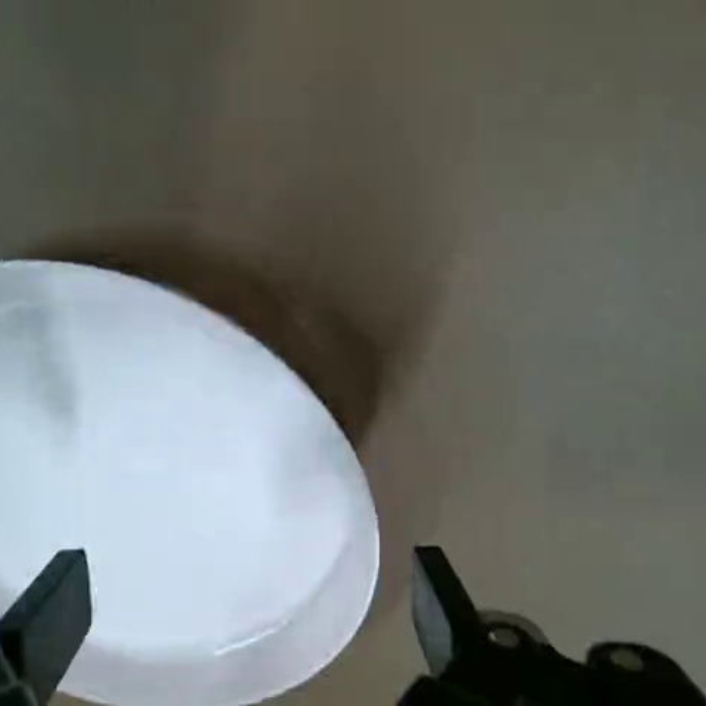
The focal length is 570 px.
the round white plate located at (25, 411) left or right of hand ... Left
the round white plate approach-axis distance ahead of gripper ... 42 millimetres
in-hand camera vertical offset from the tool axis to the round white plate ... Up by 31 millimetres
